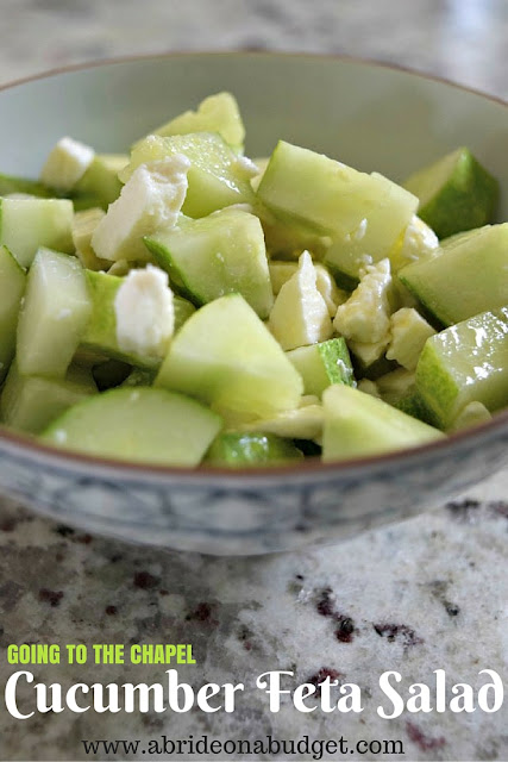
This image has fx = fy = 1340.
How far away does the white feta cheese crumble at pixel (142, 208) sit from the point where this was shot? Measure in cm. 29.6
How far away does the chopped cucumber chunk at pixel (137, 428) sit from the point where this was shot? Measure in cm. 26.7
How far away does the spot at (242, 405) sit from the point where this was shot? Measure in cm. 28.4
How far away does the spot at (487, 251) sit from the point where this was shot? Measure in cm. 31.1
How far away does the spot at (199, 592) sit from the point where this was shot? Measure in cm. 30.7
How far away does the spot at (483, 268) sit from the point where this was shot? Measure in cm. 31.0
